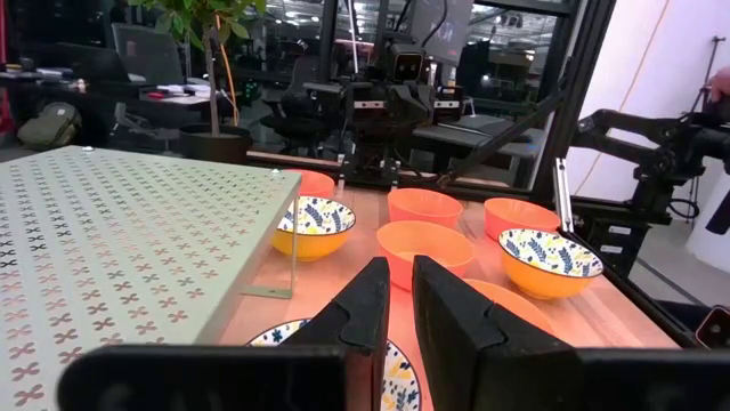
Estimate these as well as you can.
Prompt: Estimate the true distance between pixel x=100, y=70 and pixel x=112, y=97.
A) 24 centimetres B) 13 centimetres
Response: B

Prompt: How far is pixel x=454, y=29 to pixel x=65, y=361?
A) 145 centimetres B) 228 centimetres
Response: A

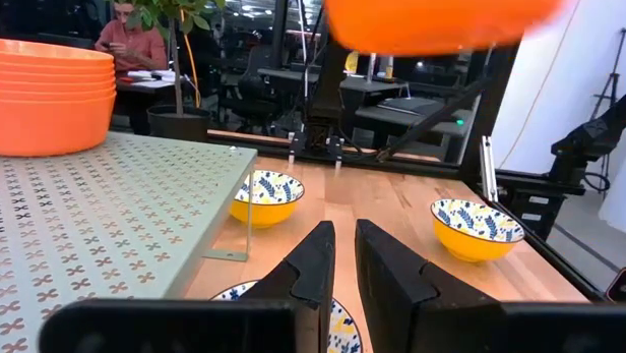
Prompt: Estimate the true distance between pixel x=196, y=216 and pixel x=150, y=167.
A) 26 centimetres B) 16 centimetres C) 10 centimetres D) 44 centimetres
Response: C

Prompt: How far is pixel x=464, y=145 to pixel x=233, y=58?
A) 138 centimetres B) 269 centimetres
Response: B

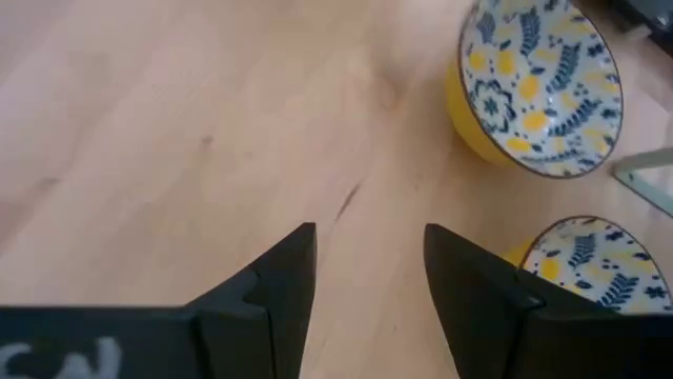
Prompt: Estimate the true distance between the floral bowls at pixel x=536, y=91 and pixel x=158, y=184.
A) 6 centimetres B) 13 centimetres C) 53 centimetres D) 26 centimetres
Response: D

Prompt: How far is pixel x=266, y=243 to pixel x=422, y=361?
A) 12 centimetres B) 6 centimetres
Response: A

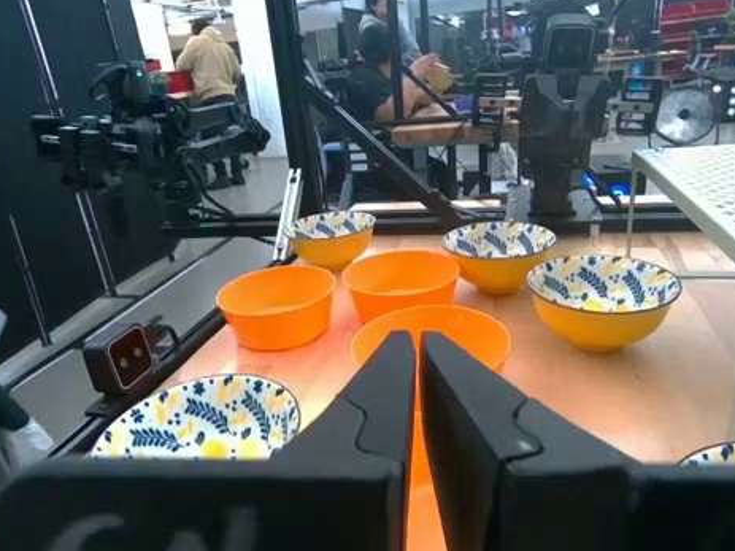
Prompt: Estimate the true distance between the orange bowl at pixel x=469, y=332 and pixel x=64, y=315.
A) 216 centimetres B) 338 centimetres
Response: A

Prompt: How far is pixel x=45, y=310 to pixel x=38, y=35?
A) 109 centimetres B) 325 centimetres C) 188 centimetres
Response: A

